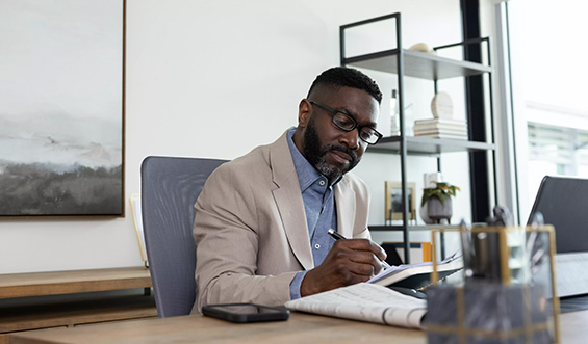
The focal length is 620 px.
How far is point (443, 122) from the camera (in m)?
3.310
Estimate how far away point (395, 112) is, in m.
3.201
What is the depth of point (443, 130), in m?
3.299
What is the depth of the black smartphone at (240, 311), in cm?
87.8
